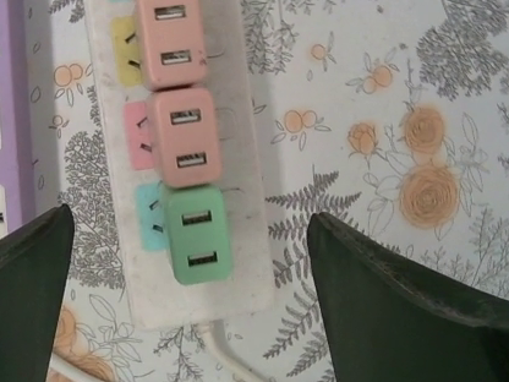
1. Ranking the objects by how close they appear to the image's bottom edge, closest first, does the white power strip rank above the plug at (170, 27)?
Yes
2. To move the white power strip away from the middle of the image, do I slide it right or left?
Left
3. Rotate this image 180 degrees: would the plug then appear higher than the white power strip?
No
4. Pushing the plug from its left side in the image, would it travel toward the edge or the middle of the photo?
The middle
